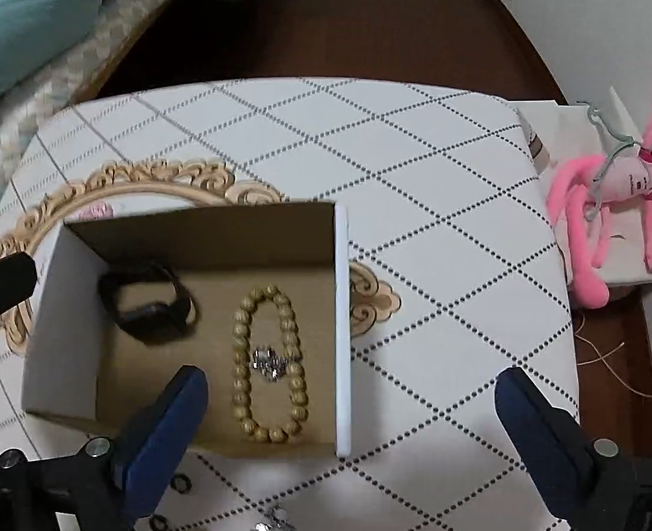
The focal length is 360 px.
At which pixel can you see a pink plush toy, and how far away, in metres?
(618, 197), 0.505 metres

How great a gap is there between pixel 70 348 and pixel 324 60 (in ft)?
3.583

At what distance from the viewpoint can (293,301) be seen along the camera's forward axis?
227mm

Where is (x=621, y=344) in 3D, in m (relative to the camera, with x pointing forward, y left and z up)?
(0.598, -0.657, -0.178)

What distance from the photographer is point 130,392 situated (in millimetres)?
207

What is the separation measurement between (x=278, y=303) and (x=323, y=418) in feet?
0.245

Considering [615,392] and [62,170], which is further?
[615,392]

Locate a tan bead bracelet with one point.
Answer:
[268,368]

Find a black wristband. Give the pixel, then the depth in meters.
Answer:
[150, 306], 0.194 meters

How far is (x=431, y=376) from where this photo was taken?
20.7 cm

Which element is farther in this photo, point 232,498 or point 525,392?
point 232,498

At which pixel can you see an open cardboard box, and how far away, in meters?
(342, 339), 0.149 meters

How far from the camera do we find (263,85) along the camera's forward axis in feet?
1.057

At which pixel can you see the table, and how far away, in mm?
(412,150), 280 mm

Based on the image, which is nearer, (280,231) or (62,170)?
(280,231)

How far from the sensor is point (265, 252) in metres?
0.222

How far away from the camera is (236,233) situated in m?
0.201

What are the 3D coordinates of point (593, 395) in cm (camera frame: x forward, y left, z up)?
(56.8, -55.1, -27.1)

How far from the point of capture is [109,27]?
1.510ft

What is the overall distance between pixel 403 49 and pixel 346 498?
1.236 m

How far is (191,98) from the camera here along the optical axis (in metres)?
0.321

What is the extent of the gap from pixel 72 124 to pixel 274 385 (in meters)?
0.376
